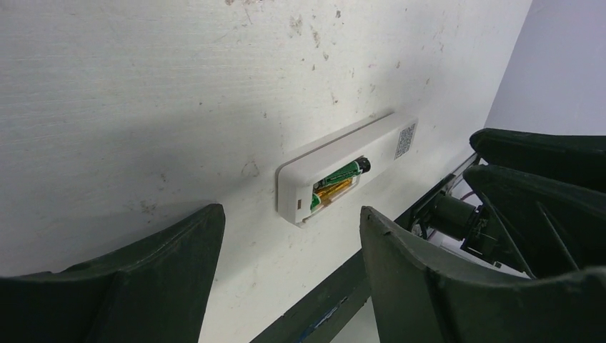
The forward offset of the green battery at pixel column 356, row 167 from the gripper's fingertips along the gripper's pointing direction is 0.048 m.
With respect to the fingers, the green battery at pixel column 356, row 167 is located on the right.
